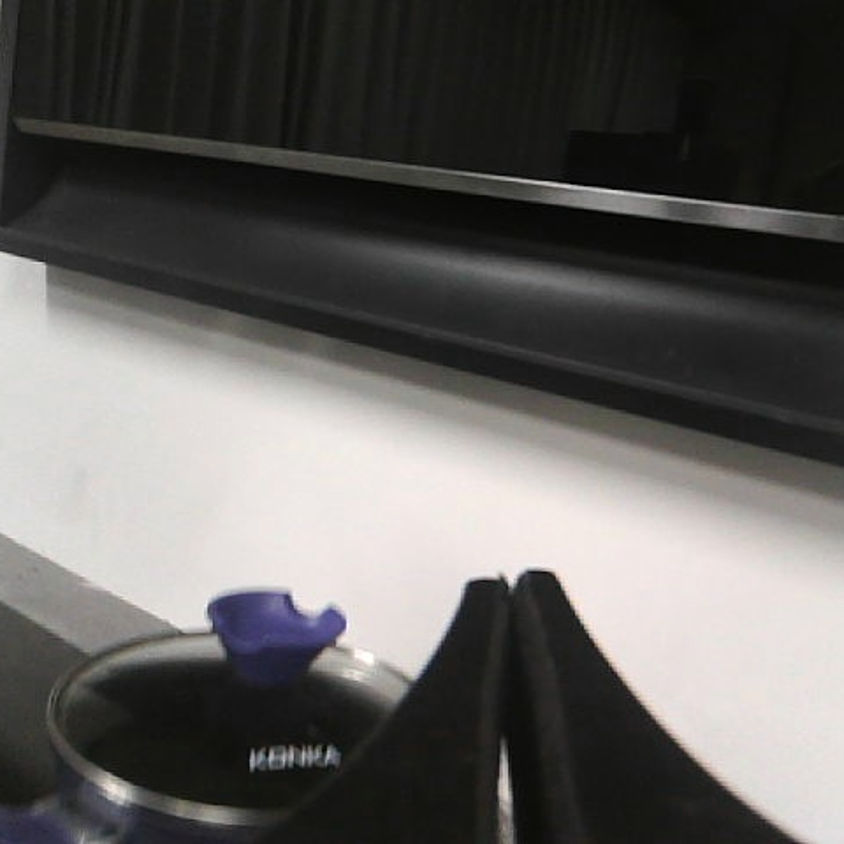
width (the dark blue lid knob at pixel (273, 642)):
1.9 inches
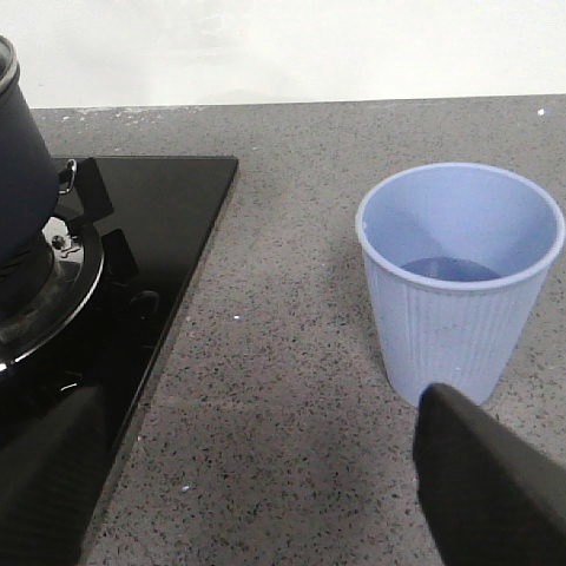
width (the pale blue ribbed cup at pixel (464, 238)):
2.9 inches
